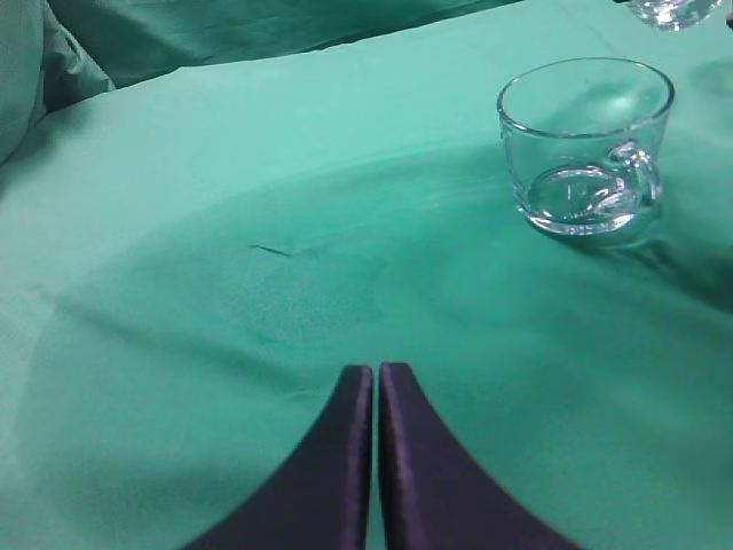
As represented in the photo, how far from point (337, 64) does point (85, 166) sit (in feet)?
0.86

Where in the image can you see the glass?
[586, 142]

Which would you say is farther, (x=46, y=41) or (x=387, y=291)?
(x=46, y=41)

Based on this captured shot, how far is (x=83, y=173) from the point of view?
0.50m

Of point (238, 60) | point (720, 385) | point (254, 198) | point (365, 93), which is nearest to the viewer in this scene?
point (720, 385)

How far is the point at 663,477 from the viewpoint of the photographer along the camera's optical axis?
0.22 meters

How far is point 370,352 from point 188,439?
99mm

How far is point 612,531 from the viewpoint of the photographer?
0.684 ft

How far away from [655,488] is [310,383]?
0.518 ft

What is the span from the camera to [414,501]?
7.0 centimetres

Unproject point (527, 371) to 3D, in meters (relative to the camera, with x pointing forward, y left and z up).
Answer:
(0.269, -0.077, -0.055)

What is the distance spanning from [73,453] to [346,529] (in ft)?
0.89

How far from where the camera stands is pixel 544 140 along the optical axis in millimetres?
294

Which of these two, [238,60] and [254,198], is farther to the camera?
[238,60]

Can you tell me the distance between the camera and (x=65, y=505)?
0.26 metres

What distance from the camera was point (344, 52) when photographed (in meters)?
0.60

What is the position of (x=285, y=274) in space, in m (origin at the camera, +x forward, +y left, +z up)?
(0.357, 0.051, -0.012)

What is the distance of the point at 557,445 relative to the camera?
0.782 ft
